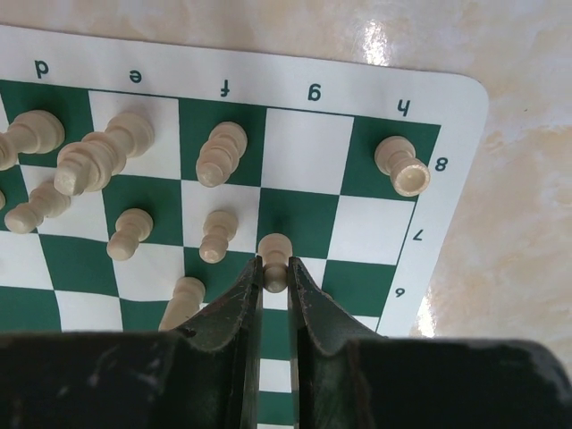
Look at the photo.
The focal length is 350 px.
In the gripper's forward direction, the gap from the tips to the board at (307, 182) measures 1.4 inches.
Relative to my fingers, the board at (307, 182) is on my right.
